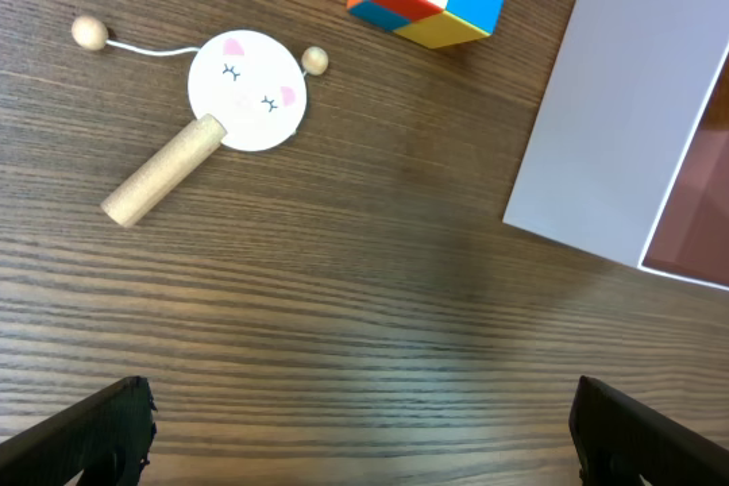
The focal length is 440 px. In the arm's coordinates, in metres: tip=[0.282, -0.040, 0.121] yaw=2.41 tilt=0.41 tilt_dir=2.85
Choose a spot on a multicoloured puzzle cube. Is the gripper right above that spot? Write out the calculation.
Multicoloured puzzle cube: pixel (439, 22)
Spot straight below the gripper: (261, 239)
Gap right in the picture ≈ 0.073 m
Gap up in the picture ≈ 0.098 m
Picture right, in the arm's axes = (cos(yaw), sin(yaw)) = (cos(2.41), sin(2.41)) = (-0.744, 0.668)
Picture up, in the arm's axes = (-sin(yaw), cos(yaw)) = (-0.668, -0.744)
Move = gap right × picture right + gap up × picture up = 0.073 × (-0.744, 0.668) + 0.098 × (-0.668, -0.744) = (-0.120, -0.024) m
New position = tip + move = (0.282, -0.040) + (-0.120, -0.024) = (0.162, -0.064) m
Distance to move = √((-0.120)² + (-0.024)²) = 0.122 m
Lined up (within 0.02 m)? 0.122 ≥ 0.02, so no
